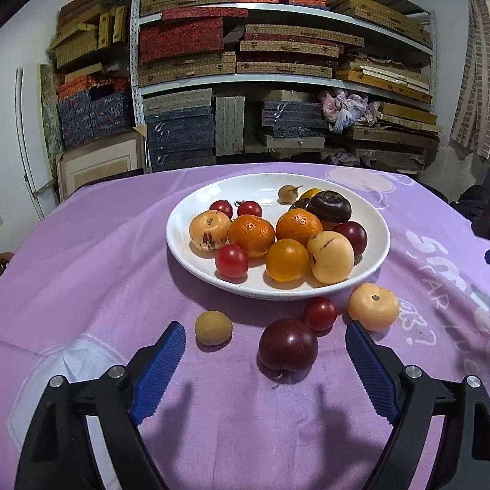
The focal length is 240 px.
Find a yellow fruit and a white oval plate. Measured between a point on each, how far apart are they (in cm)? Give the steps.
Yellow fruit: at (287, 261), depth ≈ 19.7 cm
White oval plate: at (261, 189), depth ≈ 35.5 cm
Gap across the image ≈ 11.5 cm
Depth gap = 35.5 − 19.7 = 15.8 cm
Distance = √(gap across the image² + depth gap²) = √(11.5² + 15.8²) = 19.5 cm
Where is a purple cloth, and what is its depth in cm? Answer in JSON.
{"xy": [96, 273], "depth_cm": 23.1}
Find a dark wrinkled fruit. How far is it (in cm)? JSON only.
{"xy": [327, 204], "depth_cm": 22.9}
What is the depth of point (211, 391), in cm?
14.5
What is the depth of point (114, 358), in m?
0.15
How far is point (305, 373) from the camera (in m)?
0.16
